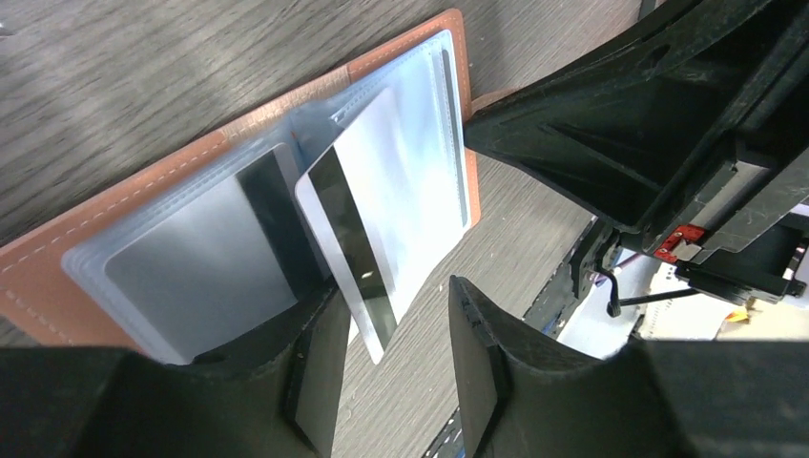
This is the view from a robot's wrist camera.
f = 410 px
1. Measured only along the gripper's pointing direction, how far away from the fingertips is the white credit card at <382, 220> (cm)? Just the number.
1.5
